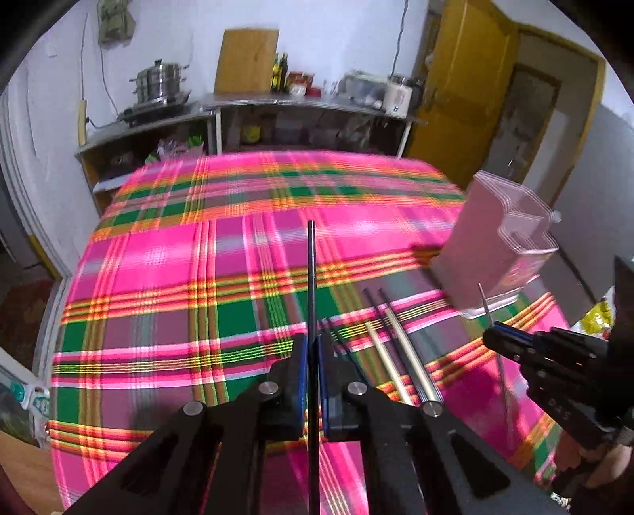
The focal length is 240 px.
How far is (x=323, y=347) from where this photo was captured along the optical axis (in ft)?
0.350

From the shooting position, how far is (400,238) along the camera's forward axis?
31.8 centimetres

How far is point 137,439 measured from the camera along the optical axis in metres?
0.122

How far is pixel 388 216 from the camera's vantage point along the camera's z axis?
0.351 m

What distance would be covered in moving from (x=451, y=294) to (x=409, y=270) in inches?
2.46

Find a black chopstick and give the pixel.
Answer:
[311,277]

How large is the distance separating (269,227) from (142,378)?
0.731ft

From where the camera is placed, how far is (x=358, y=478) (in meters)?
0.135

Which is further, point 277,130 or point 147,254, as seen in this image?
point 277,130

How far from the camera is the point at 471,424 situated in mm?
162

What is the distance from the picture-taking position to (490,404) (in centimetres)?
17.5

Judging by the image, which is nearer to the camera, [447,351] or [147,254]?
[447,351]

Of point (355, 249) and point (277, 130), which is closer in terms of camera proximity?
point (355, 249)

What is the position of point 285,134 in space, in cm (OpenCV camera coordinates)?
(-17.1, -85.5, 127.9)

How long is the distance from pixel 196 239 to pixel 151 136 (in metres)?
1.082

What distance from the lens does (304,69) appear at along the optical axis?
105.6cm

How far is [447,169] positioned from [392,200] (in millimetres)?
1576

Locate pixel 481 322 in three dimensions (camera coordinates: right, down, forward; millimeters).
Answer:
(203, 55, 242)
